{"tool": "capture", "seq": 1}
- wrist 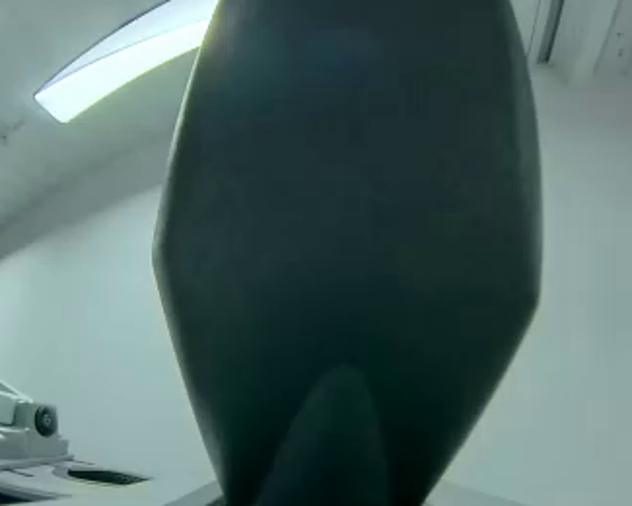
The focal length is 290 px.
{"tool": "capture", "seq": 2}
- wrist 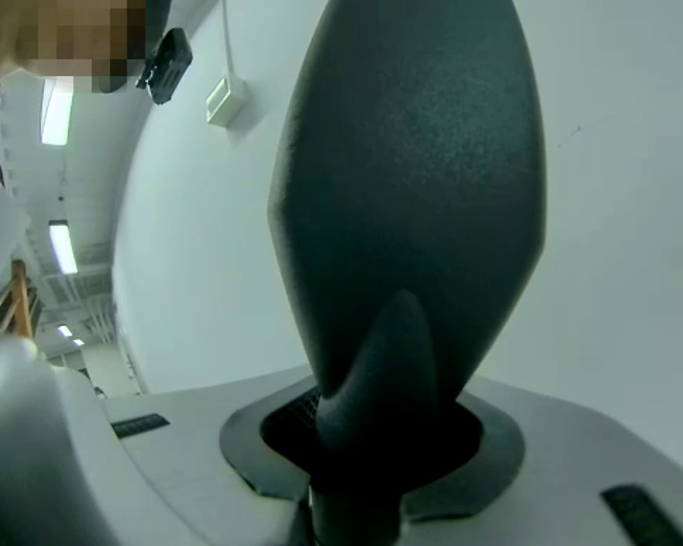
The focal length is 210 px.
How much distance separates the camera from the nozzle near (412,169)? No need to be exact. The image puts the nozzle near (412,169) at a depth of 5 cm.
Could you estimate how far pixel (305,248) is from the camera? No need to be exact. From where the picture was taken, pixel (305,248) is about 5 cm away.
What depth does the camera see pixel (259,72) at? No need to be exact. The camera is separated from pixel (259,72) by 32 cm.
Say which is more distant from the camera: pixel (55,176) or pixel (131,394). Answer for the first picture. When pixel (55,176) and pixel (131,394) are compared by camera distance, the farther is pixel (55,176).
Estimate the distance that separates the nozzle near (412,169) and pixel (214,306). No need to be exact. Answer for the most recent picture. Going straight from the nozzle near (412,169) to pixel (214,306) covers 56 cm.
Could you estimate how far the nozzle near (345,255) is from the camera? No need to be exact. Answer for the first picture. The camera is separated from the nozzle near (345,255) by 5 cm.
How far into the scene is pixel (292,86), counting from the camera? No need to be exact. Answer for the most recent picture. Seen from the camera, pixel (292,86) lies at a depth of 29 cm.
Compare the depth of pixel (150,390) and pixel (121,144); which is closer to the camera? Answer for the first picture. Of pixel (150,390) and pixel (121,144), the one in front from the camera's view is pixel (150,390).
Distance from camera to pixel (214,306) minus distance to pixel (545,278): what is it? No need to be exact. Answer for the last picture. Measured from the camera, pixel (214,306) sits behind pixel (545,278) by 33 cm.
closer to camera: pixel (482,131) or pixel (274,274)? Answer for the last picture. Measured from the camera, the closer of pixel (482,131) and pixel (274,274) is pixel (482,131).
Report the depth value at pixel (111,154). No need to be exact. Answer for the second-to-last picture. The z-distance from the camera to pixel (111,154) is 148 cm.
